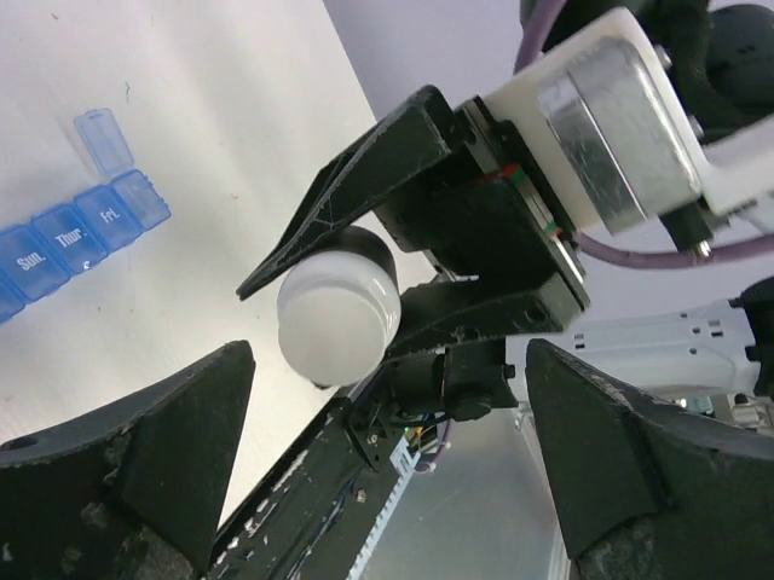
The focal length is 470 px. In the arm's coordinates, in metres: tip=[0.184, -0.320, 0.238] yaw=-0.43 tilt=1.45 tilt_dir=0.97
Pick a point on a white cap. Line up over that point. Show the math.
White cap: at (336, 301)
Spot straight below the gripper: (307, 371)
Offset right in the picture ≈ -0.006 m, after correcting for the viewing angle (in raw pixels, the point is right of the landing spot)
Offset up in the picture ≈ 0.020 m
Picture right, in the arm's axes = (cos(yaw), sin(yaw)) = (cos(-0.43), sin(-0.43)) = (0.909, -0.417)
Picture up, in the arm's axes = (-sin(yaw), cos(yaw)) = (0.417, 0.909)
Move = offset right × picture right + offset up × picture up = -0.006 × (0.909, -0.417) + 0.020 × (0.417, 0.909) = (0.003, 0.021) m
Target = tip + move = (0.184, -0.320) + (0.003, 0.021) = (0.187, -0.299) m
Distance to move = √(0.003² + 0.021²) = 0.021 m
Lined up to begin with (within 0.02 m)? 0.021 ≥ 0.02, so no
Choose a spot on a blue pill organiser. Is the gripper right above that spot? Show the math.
Blue pill organiser: at (68, 238)
Spot straight below the gripper: (307, 371)
Offset right in the picture ≈ -0.041 m
Offset up in the picture ≈ 0.103 m
Picture right, in the arm's axes = (cos(yaw), sin(yaw)) = (cos(-0.43), sin(-0.43)) = (0.909, -0.417)
Picture up, in the arm's axes = (-sin(yaw), cos(yaw)) = (0.417, 0.909)
Move = offset right × picture right + offset up × picture up = -0.041 × (0.909, -0.417) + 0.103 × (0.417, 0.909) = (0.006, 0.111) m
Target = tip + move = (0.184, -0.320) + (0.006, 0.111) = (0.190, -0.209) m
Distance to move = √(0.006² + 0.111²) = 0.111 m
Lined up (within 0.02 m)? 0.111 ≥ 0.02, so no
